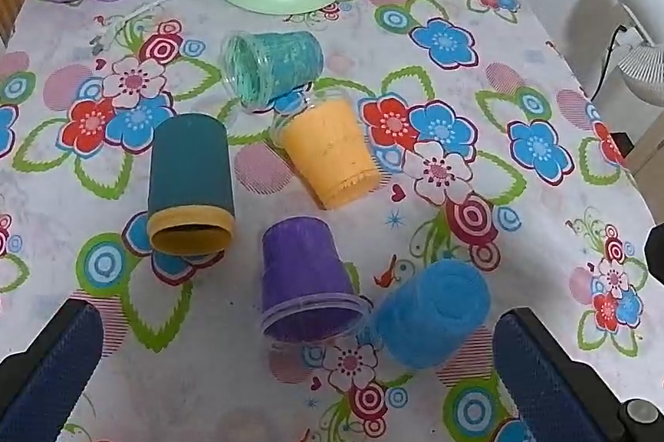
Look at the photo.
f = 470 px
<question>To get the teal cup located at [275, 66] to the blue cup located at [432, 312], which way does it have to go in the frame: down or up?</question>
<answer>down</answer>
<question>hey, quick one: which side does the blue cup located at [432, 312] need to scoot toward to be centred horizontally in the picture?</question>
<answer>left</answer>
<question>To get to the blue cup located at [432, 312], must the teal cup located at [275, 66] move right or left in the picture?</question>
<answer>right</answer>
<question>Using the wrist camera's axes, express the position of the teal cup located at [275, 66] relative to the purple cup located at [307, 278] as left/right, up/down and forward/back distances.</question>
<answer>2.5 cm left, then 16.3 cm up, then 11.9 cm forward</answer>
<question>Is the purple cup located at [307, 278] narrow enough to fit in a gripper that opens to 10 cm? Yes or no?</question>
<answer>yes</answer>
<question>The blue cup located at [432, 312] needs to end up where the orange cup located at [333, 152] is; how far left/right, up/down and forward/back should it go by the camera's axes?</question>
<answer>5.6 cm left, then 10.3 cm up, then 9.2 cm forward</answer>
